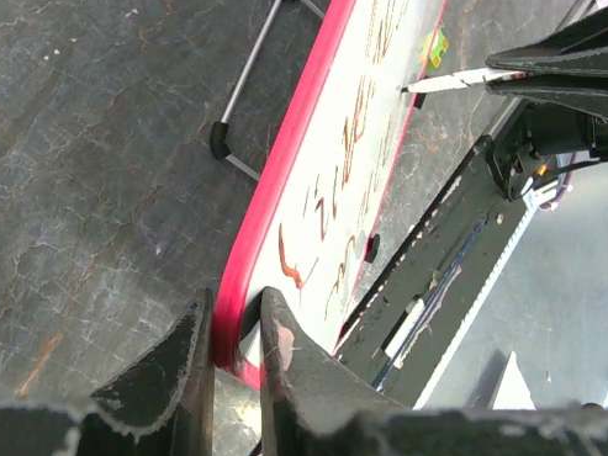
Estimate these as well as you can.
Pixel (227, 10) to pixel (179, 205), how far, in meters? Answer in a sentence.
The straight-line distance between pixel (227, 10) and pixel (179, 205) is 0.145 m.
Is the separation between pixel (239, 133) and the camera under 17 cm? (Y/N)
N.
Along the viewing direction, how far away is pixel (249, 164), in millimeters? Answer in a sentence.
The camera is separated from pixel (249, 164) by 387 mm.
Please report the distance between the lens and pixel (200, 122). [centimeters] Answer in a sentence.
Measured from the camera, pixel (200, 122) is 35.8 cm away.
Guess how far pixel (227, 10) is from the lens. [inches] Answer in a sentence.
From the viewpoint of this photo, pixel (227, 10) is 14.8 in away.
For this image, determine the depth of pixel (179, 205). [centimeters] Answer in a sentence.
The camera sees pixel (179, 205) at a depth of 34.6 cm.
